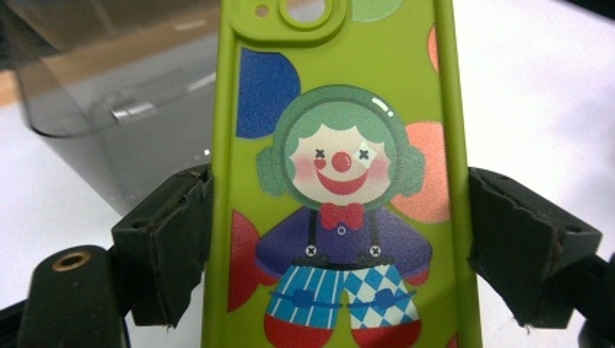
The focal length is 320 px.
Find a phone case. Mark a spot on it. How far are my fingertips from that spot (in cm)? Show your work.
Where the fingertips would meet: at (334, 195), depth ≈ 11.4 cm
Phone case: at (340, 271), depth ≈ 8.0 cm
Forward = object depth − fingertip depth = 8.0 − 11.4 = -3.4 cm
Right of the fingertips ≈ -0.1 cm
Down from the fingertips ≈ 1.7 cm
Distance = √(forward² + right² + down²) = √((-3.4)² + (-0.1)² + 1.7²) = 3.8 cm
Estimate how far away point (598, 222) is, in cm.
21.3
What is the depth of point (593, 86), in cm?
29.9
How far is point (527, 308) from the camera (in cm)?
6.3
